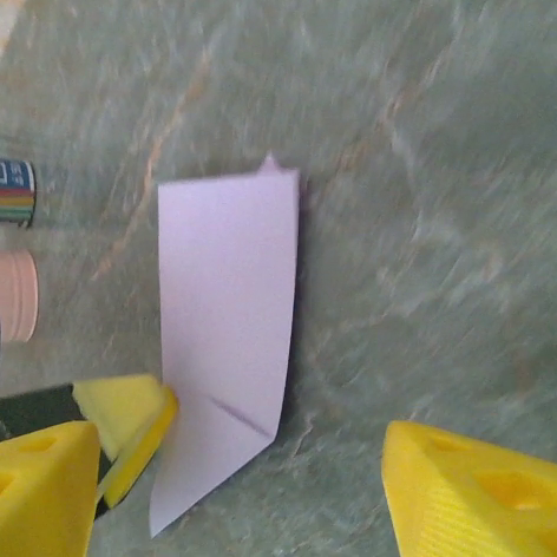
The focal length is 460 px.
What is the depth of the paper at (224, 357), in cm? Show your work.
True span ≈ 14.1 cm
Edges: (221, 481), (229, 175)
Span in pixels = √((229 - 221)² + (481 - 175)²) = 306 px
Distance from the camera = focal length · true span / span in pixels = 460 · 14.1 / 306 = 21.2 cm
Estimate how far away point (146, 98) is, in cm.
27.3
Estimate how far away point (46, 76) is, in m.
0.412
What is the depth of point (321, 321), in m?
0.173
